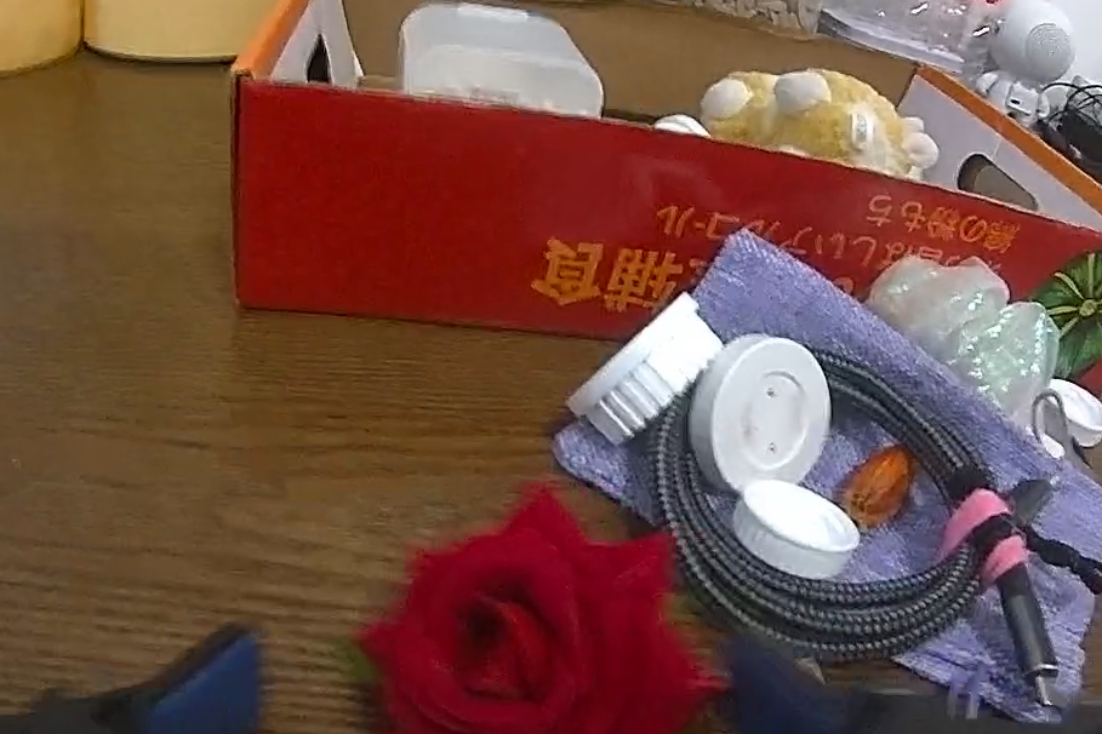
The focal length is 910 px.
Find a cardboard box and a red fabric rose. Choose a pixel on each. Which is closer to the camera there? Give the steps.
Cardboard box: at (370, 198), depth: about 23.7 cm
Red fabric rose: at (538, 683), depth: about 13.1 cm
Comparison: 13.1 < 23.7
Answer: red fabric rose
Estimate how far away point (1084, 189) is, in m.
0.315
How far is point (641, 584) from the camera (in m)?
0.140
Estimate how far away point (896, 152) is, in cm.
30.6
